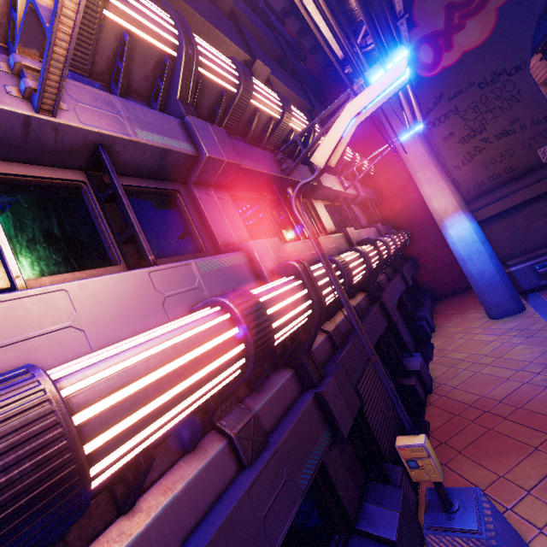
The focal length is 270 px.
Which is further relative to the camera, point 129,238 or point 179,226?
point 179,226

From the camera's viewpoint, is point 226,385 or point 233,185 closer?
point 226,385

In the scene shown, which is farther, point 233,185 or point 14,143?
point 233,185

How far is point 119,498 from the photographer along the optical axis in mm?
2160

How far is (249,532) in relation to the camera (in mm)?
2467

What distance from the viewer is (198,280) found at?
128 inches

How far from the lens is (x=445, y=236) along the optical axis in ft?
36.6

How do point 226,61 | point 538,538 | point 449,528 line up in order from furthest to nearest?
point 226,61, point 538,538, point 449,528

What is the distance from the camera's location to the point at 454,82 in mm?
12898

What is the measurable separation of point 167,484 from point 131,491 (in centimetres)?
56

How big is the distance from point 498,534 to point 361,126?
61.5 feet

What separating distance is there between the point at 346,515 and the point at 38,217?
18.7ft

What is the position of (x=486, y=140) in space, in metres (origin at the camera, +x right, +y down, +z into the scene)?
(9.88, -6.16, 12.67)

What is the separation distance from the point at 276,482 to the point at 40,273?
3.22m

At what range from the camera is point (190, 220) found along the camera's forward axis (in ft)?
14.7

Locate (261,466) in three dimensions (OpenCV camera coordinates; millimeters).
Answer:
(-129, 2012, 2855)

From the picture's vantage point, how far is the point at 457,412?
6727 mm

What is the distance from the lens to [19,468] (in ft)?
3.89

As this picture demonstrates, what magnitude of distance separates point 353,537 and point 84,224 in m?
5.74

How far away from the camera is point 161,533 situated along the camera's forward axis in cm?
222

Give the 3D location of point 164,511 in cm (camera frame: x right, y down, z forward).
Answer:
(-91, 200, 229)

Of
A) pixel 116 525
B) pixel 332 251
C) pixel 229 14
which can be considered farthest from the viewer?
pixel 229 14

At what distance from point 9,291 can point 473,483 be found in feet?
23.6
